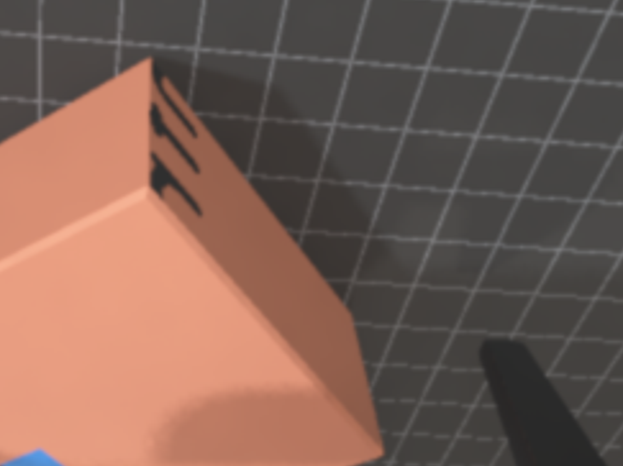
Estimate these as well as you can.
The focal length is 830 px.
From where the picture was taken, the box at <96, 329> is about 102mm away.
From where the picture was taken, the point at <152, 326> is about 103mm away.
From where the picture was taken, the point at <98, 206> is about 90mm away.
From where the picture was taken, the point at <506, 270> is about 147mm away.
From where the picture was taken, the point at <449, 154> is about 128mm away.
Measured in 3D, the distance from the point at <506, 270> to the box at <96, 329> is 74mm.
